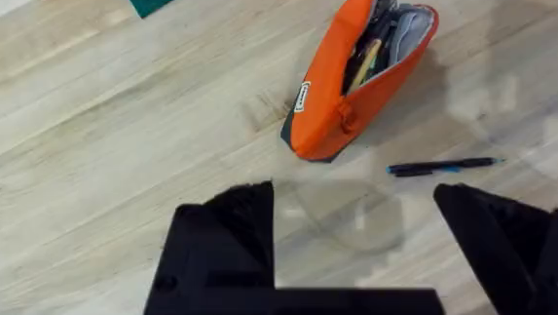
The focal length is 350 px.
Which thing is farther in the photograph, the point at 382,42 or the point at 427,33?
the point at 382,42

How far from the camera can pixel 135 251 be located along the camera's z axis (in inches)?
17.87

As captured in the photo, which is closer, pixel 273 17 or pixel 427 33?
pixel 427 33

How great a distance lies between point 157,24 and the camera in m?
0.49

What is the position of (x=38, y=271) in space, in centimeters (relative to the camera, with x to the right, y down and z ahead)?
(-31.3, 14.8, 45.4)

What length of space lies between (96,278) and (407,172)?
42.1cm

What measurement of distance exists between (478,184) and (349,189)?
164 millimetres

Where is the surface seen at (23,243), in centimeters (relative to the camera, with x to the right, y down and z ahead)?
(-33.6, 11.3, 45.9)

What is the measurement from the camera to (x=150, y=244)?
455mm

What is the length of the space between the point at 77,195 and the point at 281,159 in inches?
10.84

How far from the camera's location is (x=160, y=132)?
1.553ft

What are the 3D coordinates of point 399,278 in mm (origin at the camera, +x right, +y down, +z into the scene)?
(151, 151, 442)

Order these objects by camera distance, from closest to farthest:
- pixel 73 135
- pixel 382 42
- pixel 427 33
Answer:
pixel 427 33 → pixel 382 42 → pixel 73 135

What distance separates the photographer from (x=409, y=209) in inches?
17.84

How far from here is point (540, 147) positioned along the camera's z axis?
0.46 m

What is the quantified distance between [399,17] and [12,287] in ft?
1.97

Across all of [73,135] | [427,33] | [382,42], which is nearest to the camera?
[427,33]

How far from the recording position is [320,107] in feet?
1.30

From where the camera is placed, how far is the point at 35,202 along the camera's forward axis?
1.527 ft

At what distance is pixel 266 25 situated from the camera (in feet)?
1.60

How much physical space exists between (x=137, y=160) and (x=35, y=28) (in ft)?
0.79

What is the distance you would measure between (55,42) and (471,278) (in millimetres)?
635
